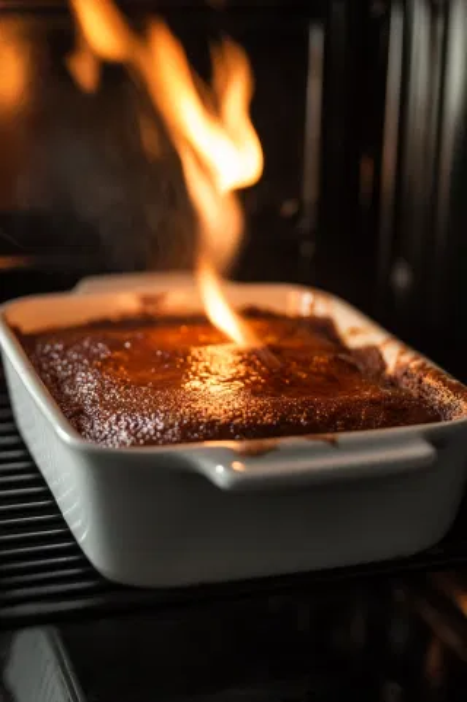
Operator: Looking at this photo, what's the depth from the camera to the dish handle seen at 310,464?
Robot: roughly 68.5 centimetres
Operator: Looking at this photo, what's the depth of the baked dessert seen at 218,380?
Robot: roughly 78.2 centimetres
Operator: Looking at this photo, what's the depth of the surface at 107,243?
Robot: roughly 95.6 centimetres
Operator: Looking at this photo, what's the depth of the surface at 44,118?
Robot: roughly 92.3 centimetres
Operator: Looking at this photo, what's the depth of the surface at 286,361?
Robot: roughly 82.0 centimetres
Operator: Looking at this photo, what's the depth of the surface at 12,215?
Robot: roughly 93.5 centimetres
